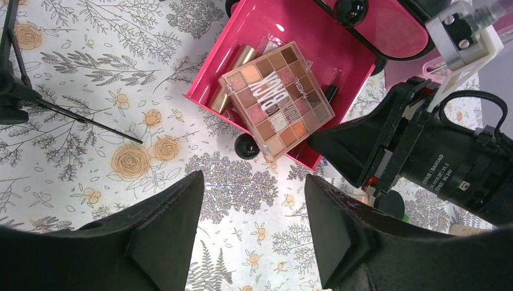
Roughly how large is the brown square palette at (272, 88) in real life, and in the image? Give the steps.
Actual size ≈ 10.1 cm
Edges: (255, 59), (303, 139)
Size in the image = √((303 − 255)² + (139 − 59)²) = 93 px
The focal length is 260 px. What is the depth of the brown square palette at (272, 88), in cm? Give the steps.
Depth = focal length × actual size ÷ size in the image = 260 × 10.1 ÷ 93 = 28.2 cm
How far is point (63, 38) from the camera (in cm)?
27.3
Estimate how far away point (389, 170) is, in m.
0.214
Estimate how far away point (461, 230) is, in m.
0.506
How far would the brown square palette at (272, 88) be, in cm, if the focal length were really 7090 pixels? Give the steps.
Depth = focal length × actual size ÷ size in the image = 7090 × 10.1 ÷ 93 = 770.0 cm
